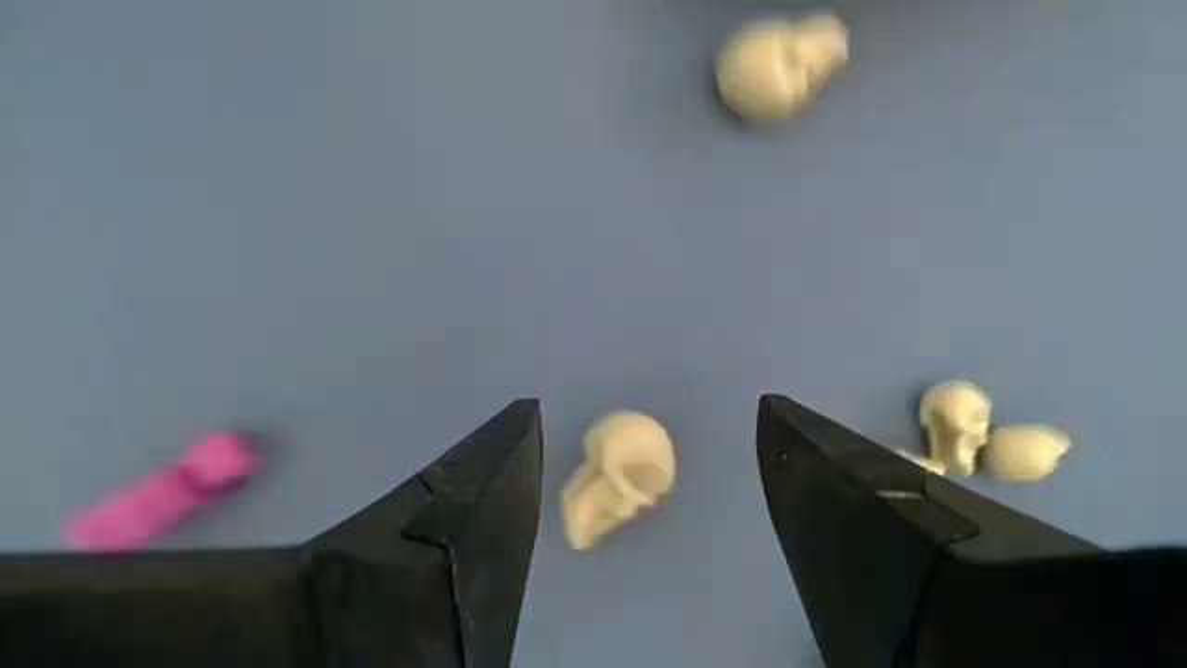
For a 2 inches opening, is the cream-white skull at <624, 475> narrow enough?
Yes

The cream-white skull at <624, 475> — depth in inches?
5.6

